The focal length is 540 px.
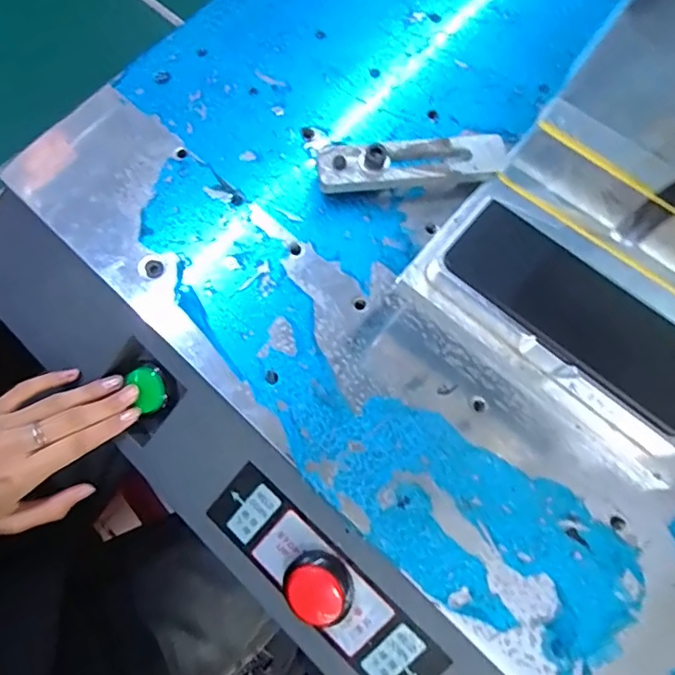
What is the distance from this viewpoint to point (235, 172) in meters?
0.394

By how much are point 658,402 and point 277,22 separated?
1.298 feet

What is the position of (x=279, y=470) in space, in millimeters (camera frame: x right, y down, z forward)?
(-42, 88, 367)

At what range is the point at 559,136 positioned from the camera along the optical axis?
217 mm

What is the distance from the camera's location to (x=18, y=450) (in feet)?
1.143

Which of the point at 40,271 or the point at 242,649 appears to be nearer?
the point at 40,271

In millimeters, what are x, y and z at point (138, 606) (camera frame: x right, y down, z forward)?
(-183, 240, 486)

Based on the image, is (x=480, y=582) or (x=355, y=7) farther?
(x=355, y=7)

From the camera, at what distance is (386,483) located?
1.141 feet

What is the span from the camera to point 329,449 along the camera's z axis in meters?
0.349

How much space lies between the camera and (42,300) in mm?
460

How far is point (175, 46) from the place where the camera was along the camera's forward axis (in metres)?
0.420

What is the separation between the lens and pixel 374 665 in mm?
365

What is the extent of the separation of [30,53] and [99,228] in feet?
1.990

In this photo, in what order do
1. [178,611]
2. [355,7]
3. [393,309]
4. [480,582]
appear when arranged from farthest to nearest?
[178,611] → [355,7] → [393,309] → [480,582]

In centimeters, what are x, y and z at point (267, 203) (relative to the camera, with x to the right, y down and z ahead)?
(-5.4, -10.1, 39.1)

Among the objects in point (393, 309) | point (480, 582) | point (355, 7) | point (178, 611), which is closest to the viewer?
point (480, 582)

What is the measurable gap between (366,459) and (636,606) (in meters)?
0.168

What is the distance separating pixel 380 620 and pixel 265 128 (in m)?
0.354

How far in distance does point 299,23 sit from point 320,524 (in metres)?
0.398

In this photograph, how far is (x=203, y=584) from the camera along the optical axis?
1.682 feet

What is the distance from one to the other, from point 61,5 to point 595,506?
2.939ft

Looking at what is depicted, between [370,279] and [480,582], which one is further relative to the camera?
[370,279]
